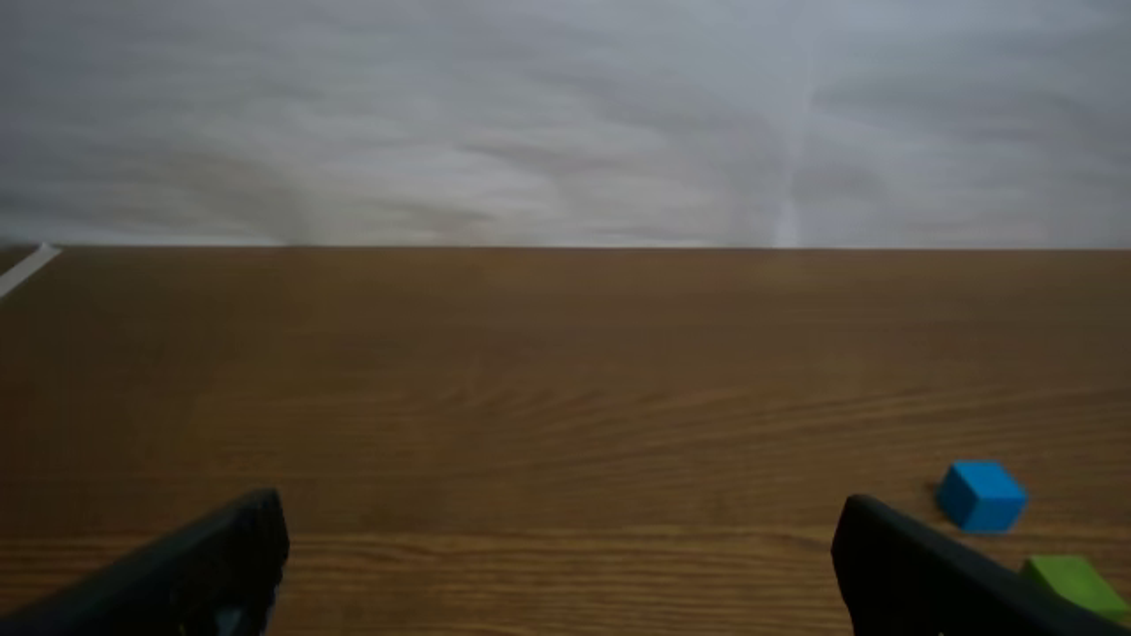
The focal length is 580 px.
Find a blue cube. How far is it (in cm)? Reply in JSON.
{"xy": [981, 495], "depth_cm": 29.9}
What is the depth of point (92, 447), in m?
0.358
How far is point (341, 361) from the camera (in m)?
0.444
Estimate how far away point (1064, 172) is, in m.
0.608
